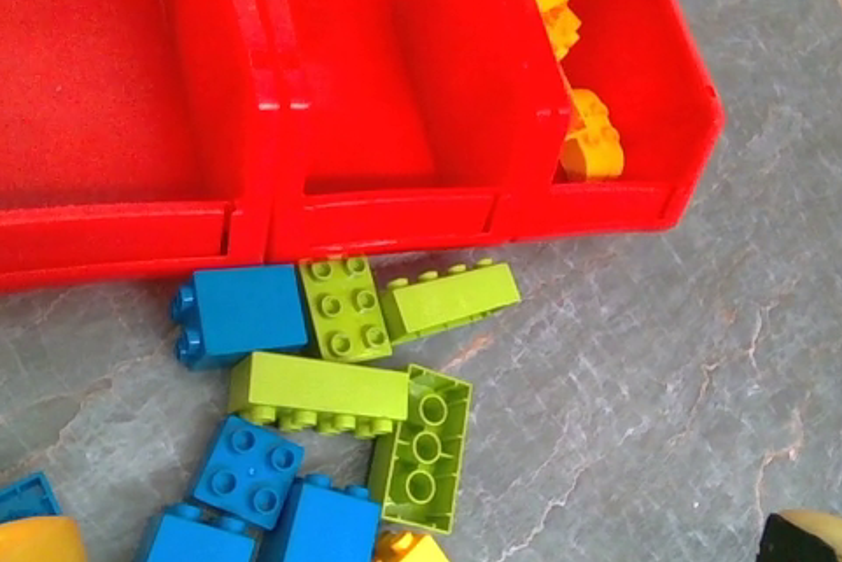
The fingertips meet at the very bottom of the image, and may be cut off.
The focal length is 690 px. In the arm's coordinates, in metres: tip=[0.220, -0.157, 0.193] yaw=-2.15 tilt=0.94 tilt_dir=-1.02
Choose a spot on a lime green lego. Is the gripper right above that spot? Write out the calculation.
Lime green lego: at (419, 459)
Going straight down, the gripper lands at: (179, 556)
Error right in the picture ≈ 0.092 m
Error up in the picture ≈ 0.036 m
Picture right, in the arm's axes = (cos(yaw), sin(yaw)) = (cos(-2.15), sin(-2.15)) = (-0.547, -0.837)
Picture up, in the arm's axes = (-sin(yaw), cos(yaw)) = (0.837, -0.547)
Move = error right × picture right + error up × picture up = 0.092 × (-0.547, -0.837) + 0.036 × (0.837, -0.547) = (-0.020, -0.097) m
Goal = tip + move = (0.220, -0.157) + (-0.020, -0.097) = (0.200, -0.254) m
Distance to move = √((-0.020)² + (-0.097)²) = 0.099 m
Lined up (within 0.02 m)? 0.099 ≥ 0.02, so no
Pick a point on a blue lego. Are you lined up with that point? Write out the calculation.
Blue lego: at (314, 559)
Going straight down, the gripper lands at: (179, 556)
Error right in the picture ≈ 0.045 m
Error up in the picture ≈ -0.002 m
Picture right, in the arm's axes = (cos(yaw), sin(yaw)) = (cos(-2.15), sin(-2.15)) = (-0.547, -0.837)
Picture up, in the arm's axes = (-sin(yaw), cos(yaw)) = (0.837, -0.547)
Move = error right × picture right + error up × picture up = 0.045 × (-0.547, -0.837) + (-0.002) × (0.837, -0.547) = (-0.026, -0.037) m
Goal = tip + move = (0.220, -0.157) + (-0.026, -0.037) = (0.194, -0.194) m
Distance to move = √((-0.026)² + (-0.037)²) = 0.045 m
Lined up (within 0.02 m)? 0.045 ≥ 0.02, so no
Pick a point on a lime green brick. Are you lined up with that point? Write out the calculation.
Lime green brick: at (438, 302)
Going straight down, the gripper lands at: (179, 556)
Error right in the picture ≈ 0.096 m
Error up in the picture ≈ 0.101 m
Picture right, in the arm's axes = (cos(yaw), sin(yaw)) = (cos(-2.15), sin(-2.15)) = (-0.547, -0.837)
Picture up, in the arm's axes = (-sin(yaw), cos(yaw)) = (0.837, -0.547)
Move = error right × picture right + error up × picture up = 0.096 × (-0.547, -0.837) + 0.101 × (0.837, -0.547) = (0.032, -0.136) m
Goal = tip + move = (0.220, -0.157) + (0.032, -0.136) = (0.252, -0.293) m
Distance to move = √(0.032² + (-0.136)²) = 0.140 m
Lined up (within 0.02 m)? 0.140 ≥ 0.02, so no
